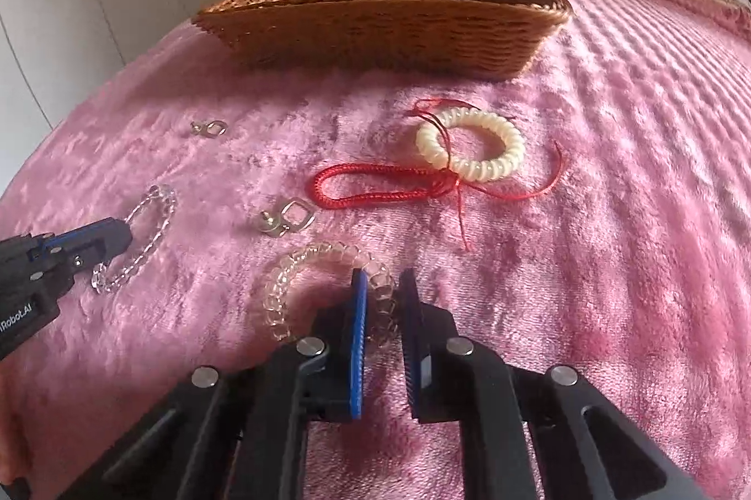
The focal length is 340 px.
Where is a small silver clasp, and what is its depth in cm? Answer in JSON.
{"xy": [273, 222], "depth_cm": 14.4}
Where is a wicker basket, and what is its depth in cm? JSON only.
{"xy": [469, 19], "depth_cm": 17.0}
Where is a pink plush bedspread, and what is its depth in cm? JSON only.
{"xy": [668, 270], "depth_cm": 11.0}
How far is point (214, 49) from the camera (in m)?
0.31
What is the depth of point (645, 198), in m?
0.14
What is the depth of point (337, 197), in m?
0.16
